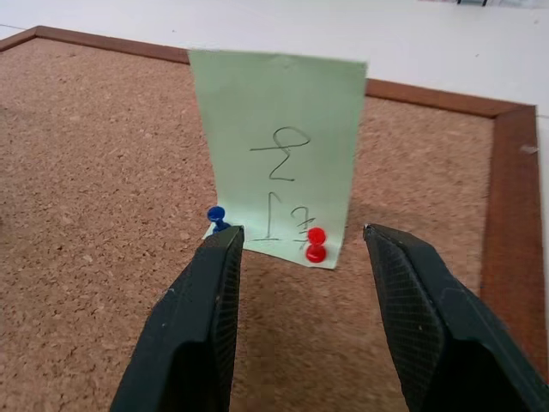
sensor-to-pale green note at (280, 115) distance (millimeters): 102
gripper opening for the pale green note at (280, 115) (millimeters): 49
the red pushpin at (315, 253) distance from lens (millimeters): 117
